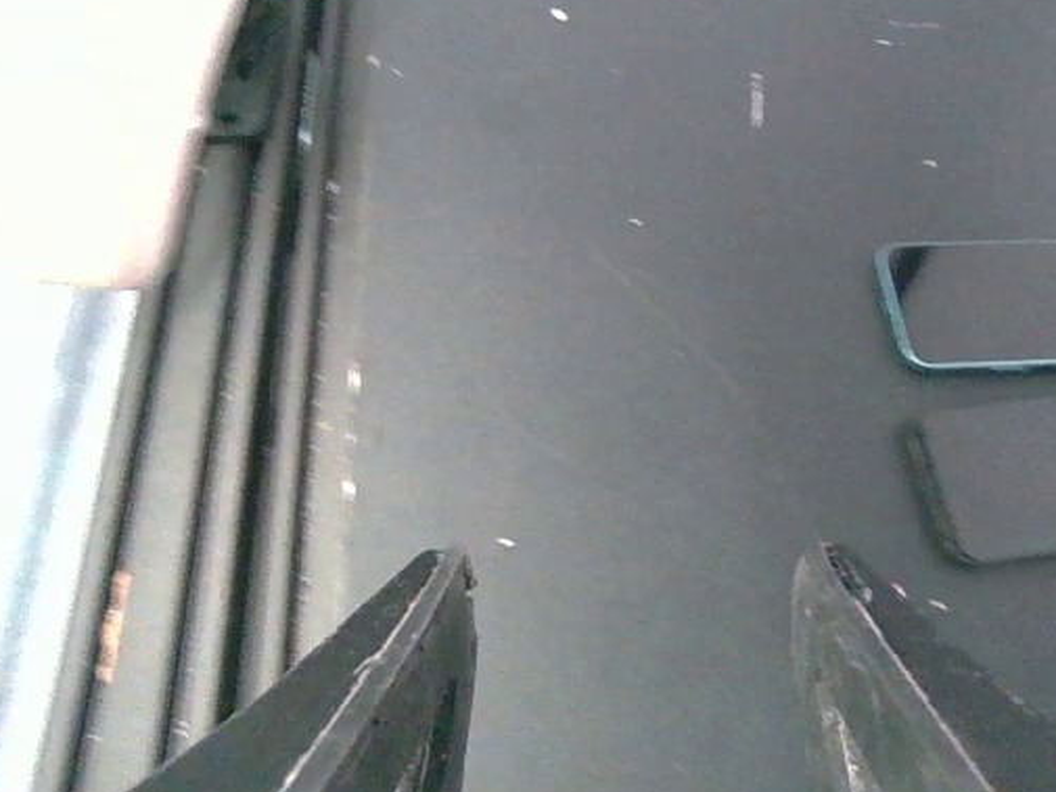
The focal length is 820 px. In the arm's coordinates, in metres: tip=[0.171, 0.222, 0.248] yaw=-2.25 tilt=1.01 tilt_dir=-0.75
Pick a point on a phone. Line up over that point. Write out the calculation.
Phone: pixel (971, 304)
Spot straight below the gripper: (555, 733)
Error right in the image ≈ 0.195 m
Error up in the image ≈ 0.191 m
Image right, in the arm's axes = (cos(yaw), sin(yaw)) = (cos(-2.25), sin(-2.25)) = (-0.628, -0.778)
Image up, in the arm's axes = (-sin(yaw), cos(yaw)) = (0.778, -0.628)
Move = error right × image right + error up × image up = 0.195 × (-0.628, -0.778) + 0.191 × (0.778, -0.628) = (0.026, -0.272) m
Target = tip + move = (0.171, 0.222) + (0.026, -0.272) = (0.197, -0.050) m
Distance to move = √(0.026² + (-0.272)²) = 0.273 m
Already lined up (within 0.02 m)? 0.273 ≥ 0.02, so no
